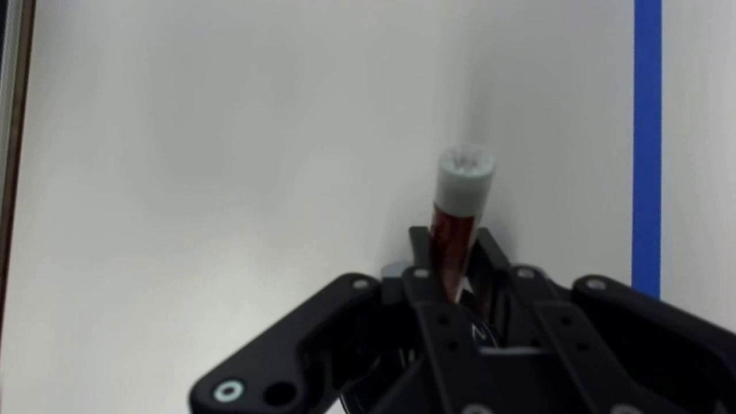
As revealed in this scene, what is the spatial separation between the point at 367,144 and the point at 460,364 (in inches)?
10.80

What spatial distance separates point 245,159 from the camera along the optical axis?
339 millimetres

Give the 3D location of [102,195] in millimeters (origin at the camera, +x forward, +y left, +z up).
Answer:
(334, 213, 10)

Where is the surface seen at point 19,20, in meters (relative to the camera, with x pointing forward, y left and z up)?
(0.338, 0.281, 0.151)

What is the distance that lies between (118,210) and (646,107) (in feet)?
1.426

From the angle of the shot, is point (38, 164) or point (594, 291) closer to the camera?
point (594, 291)

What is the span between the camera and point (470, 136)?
13.59 inches

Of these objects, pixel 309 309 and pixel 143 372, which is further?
pixel 143 372

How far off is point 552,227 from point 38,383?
1.381ft

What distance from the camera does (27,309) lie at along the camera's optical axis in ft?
1.077

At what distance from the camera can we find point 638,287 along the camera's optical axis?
0.336 m

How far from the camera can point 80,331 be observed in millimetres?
329

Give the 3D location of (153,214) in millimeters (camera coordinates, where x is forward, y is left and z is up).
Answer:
(335, 172, -5)

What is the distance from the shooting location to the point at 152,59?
341 millimetres

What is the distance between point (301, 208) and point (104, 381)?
0.663 feet

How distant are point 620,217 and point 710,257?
77mm

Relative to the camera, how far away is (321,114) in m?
0.343

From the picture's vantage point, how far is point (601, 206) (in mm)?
343

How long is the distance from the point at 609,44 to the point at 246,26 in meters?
0.300

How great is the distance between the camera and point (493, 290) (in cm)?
13.8

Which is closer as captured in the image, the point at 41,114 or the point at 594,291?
the point at 594,291
